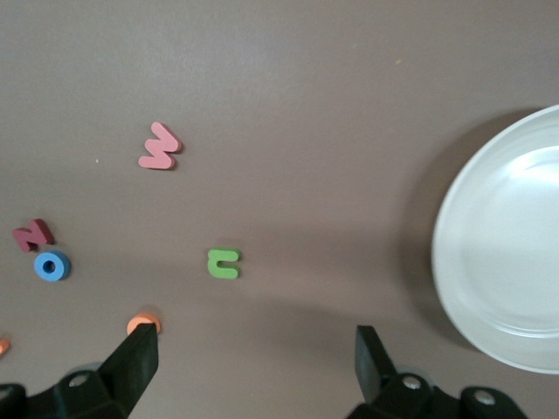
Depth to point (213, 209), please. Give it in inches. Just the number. 10.6
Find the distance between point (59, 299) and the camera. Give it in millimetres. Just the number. 289
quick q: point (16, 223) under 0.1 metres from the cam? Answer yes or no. No
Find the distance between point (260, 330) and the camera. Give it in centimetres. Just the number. 28.5
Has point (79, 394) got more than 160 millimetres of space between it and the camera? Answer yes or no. No
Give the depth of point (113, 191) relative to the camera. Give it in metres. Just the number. 0.270
